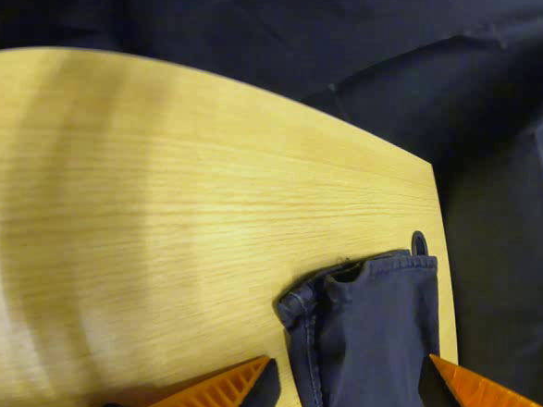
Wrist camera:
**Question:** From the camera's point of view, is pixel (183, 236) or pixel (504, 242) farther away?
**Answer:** Pixel (504, 242).

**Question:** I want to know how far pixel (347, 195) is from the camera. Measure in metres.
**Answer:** Around 0.247 metres.

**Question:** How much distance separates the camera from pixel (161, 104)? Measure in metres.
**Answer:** Around 0.155 metres.

